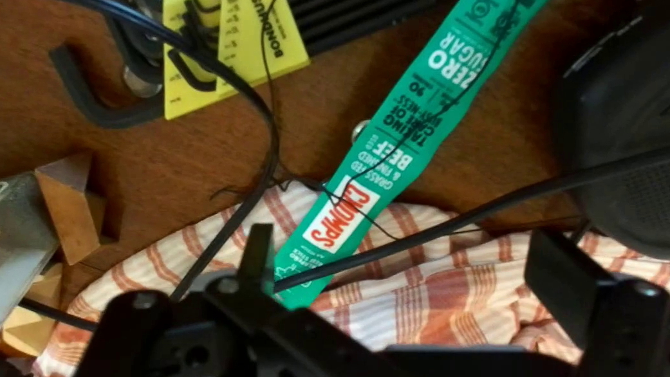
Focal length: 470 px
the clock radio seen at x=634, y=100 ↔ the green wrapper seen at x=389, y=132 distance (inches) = 4
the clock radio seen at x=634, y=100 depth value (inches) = 8
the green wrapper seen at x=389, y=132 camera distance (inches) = 9
